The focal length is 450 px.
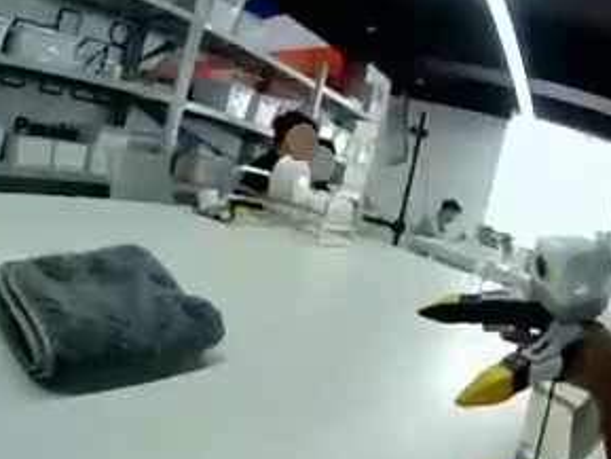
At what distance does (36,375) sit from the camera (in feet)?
0.702

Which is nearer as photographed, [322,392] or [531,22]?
[322,392]

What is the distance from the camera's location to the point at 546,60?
415.3 centimetres

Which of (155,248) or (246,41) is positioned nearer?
(155,248)

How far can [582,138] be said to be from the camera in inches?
181.89

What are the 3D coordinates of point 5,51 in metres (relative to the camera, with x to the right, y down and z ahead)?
(-1.751, -1.169, 2.145)

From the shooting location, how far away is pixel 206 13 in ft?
9.472

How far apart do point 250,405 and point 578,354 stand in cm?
27.7

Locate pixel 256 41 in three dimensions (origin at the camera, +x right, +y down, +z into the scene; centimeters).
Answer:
(-34.3, -156.8, 348.7)

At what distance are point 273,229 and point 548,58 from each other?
14.357 ft

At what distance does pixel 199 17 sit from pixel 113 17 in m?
0.732

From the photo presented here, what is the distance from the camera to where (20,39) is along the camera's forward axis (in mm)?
2111

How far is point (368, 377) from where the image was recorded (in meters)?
0.365

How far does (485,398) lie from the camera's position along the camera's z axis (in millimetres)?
302

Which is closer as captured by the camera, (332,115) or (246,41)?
(246,41)

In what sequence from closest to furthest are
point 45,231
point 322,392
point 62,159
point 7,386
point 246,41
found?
point 7,386 < point 322,392 < point 45,231 < point 62,159 < point 246,41

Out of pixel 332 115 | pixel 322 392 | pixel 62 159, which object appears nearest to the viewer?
pixel 322 392

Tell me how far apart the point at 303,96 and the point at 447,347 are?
4366 millimetres

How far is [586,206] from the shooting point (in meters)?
4.544

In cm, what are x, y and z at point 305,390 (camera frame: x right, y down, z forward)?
(0.2, 11.4, 30.8)

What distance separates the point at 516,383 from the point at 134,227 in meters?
0.657

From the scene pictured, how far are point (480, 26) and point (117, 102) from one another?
134.78 inches

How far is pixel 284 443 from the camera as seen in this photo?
0.761ft
